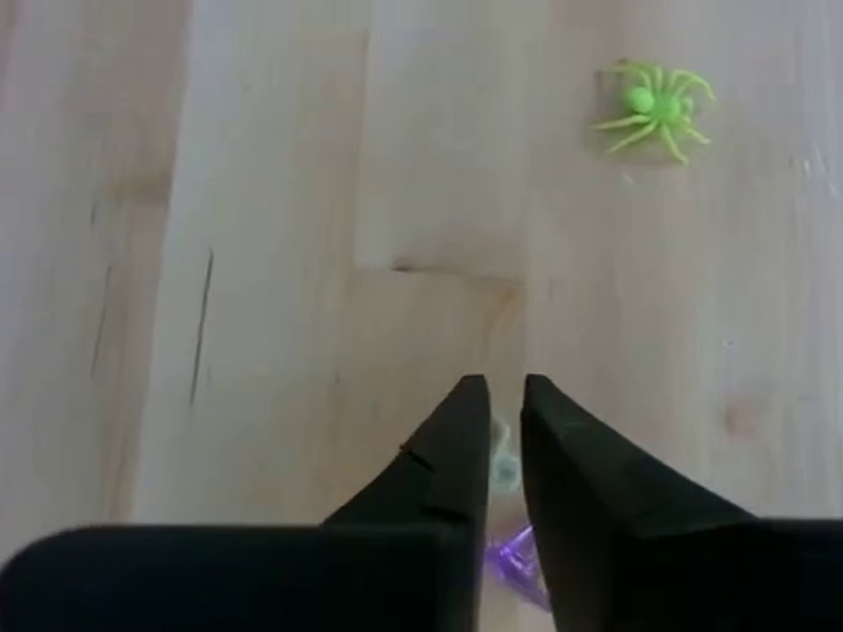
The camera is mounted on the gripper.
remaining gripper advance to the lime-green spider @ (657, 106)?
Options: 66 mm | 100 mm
66 mm
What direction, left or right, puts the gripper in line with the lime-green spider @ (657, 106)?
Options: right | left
right
